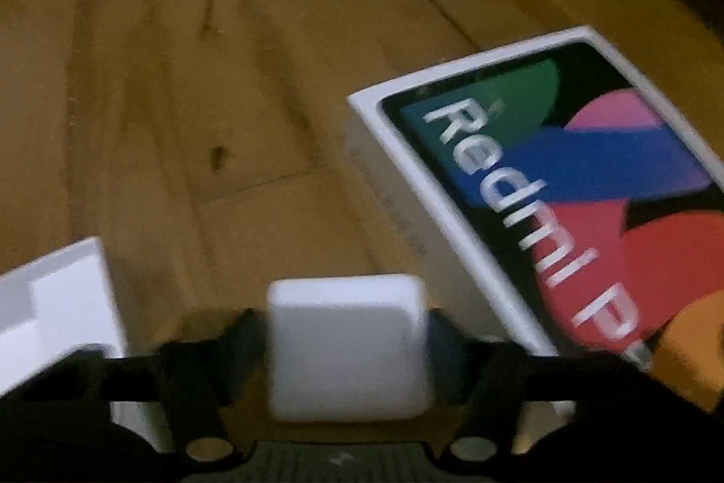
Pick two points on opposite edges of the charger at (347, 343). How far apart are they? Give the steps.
Real size ≈ 5.1 cm
Endpoints: (345, 277), (351, 421)
Size in pixels = √((351 − 345)² + (421 − 277)²) = 144 px
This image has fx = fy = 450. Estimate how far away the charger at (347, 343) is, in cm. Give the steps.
Distance = focal length × real size ÷ size in pixels = 450 × 5.1 ÷ 144 = 15.9 cm
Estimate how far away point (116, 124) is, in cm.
24.3
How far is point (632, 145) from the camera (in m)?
0.19
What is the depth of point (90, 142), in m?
0.24
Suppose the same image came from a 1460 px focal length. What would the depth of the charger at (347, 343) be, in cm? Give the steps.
Distance = focal length × real size ÷ size in pixels = 1460 × 5.1 ÷ 144 = 51.7 cm
